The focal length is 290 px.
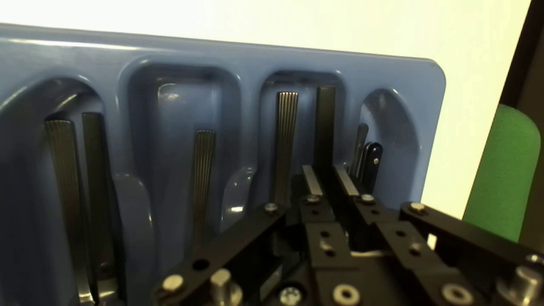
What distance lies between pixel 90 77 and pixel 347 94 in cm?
13.8

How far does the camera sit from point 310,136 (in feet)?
0.709

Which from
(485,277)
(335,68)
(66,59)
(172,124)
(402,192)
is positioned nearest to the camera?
(485,277)

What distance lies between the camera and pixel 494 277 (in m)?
0.094

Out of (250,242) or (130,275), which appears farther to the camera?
(130,275)

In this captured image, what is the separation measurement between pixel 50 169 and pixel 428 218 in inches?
8.07

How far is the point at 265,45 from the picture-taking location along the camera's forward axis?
0.513 ft

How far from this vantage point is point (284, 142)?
207mm

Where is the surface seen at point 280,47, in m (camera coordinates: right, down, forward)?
(0.007, -0.057, 0.158)

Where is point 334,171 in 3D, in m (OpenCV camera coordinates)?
(0.037, 0.010, 0.160)

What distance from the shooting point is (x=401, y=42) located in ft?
0.774

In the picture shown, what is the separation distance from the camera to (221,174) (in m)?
0.206

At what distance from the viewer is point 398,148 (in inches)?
8.82

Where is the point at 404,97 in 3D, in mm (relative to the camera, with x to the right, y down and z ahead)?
(91, -36, 192)

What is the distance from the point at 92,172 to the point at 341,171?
14.8cm

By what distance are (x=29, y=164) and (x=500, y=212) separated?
1.359 feet

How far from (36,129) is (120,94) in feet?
0.223

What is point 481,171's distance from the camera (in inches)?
12.05

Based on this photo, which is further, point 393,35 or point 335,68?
point 393,35

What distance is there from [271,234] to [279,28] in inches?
5.87

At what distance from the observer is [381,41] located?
23.0cm

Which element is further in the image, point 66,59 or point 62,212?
point 62,212

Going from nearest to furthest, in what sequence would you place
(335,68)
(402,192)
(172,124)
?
1. (335,68)
2. (172,124)
3. (402,192)
